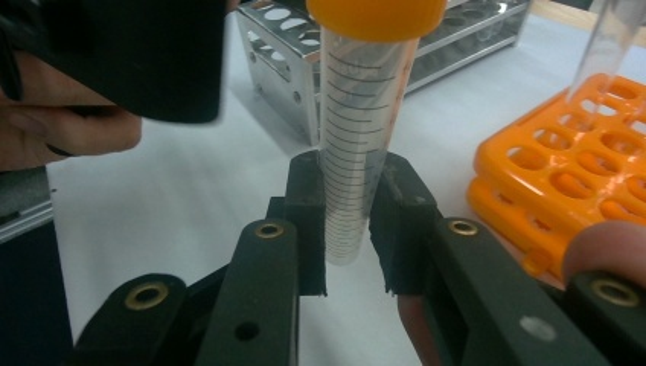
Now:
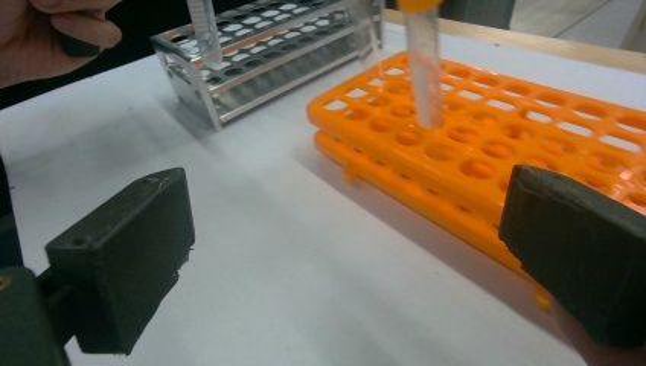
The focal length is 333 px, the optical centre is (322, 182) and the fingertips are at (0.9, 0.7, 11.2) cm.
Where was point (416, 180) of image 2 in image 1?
out of view
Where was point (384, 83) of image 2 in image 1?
[579, 121]
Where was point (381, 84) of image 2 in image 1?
[575, 123]
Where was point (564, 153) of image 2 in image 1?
out of view
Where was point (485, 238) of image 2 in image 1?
out of view
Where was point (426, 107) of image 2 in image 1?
out of view
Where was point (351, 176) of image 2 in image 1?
[537, 269]
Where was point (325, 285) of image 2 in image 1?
out of view
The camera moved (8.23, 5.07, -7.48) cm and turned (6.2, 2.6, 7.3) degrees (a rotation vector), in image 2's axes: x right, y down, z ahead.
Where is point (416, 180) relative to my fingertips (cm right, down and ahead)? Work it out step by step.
In image 1: out of view, so can't triangulate
Depth: about 19.3 cm
Right of the camera = (x - centre x) * depth / focal length = (416 - 322) * 19.3 / 333 = 5.4 cm
Down from the camera = (y - centre y) * depth / focal length = (180 - 182) * 19.3 / 333 = -0.1 cm
Offset = (right, down, depth) - fingertips = (5.4, -0.1, 19.3) - (0.9, 0.7, 11.2) = (4.5, -0.8, 8.1) cm
Between the fingers? no
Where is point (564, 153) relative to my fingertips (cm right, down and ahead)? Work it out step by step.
In image 1: out of view, so can't triangulate
Depth: about 18.0 cm
Right of the camera: about 13.3 cm
Down from the camera: about -1.6 cm
Offset = (right, down, depth) - fingertips = (13.3, -1.6, 18.0) - (0.9, 0.7, 11.2) = (12.4, -2.3, 6.8) cm
Between the fingers? no
